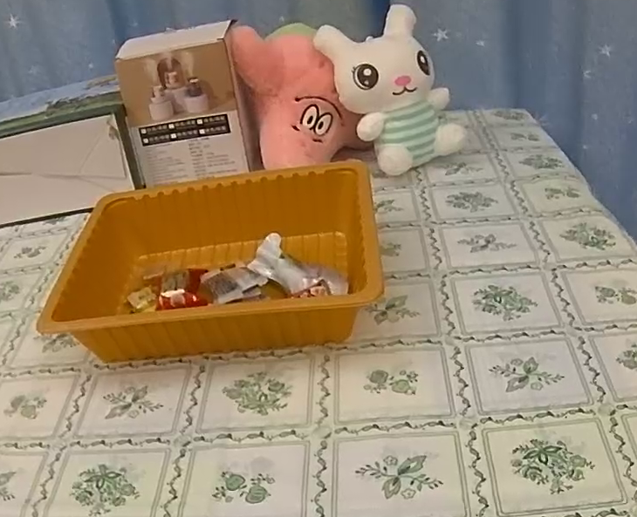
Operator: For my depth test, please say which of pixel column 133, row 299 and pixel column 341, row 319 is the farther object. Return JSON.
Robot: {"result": "pixel column 133, row 299"}
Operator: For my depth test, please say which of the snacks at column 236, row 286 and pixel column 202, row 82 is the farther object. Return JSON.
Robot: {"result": "pixel column 202, row 82"}
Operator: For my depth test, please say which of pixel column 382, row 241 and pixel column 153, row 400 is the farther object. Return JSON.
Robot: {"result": "pixel column 382, row 241"}
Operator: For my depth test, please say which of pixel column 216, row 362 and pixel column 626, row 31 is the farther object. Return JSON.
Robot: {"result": "pixel column 626, row 31"}
